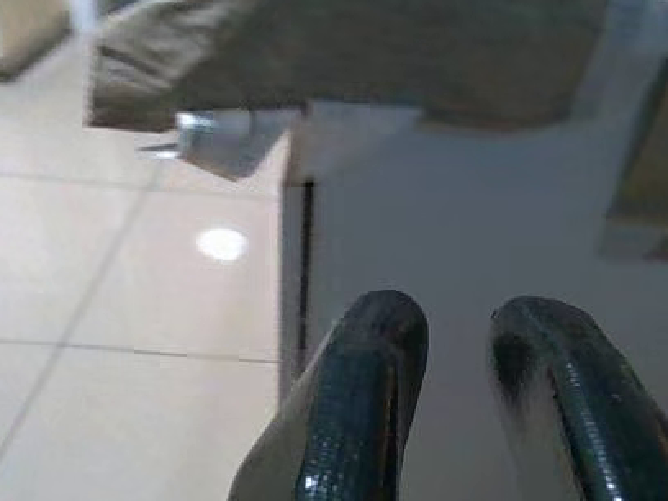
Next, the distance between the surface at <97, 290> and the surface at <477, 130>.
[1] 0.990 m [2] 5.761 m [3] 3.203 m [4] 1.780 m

1

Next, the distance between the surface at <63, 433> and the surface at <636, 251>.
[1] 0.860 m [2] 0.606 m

1

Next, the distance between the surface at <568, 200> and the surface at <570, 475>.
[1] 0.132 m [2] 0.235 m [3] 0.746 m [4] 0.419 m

4

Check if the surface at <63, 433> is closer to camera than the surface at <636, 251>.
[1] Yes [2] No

2

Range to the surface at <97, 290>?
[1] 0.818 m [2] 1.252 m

2

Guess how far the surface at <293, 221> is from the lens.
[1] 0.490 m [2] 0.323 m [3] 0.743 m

1

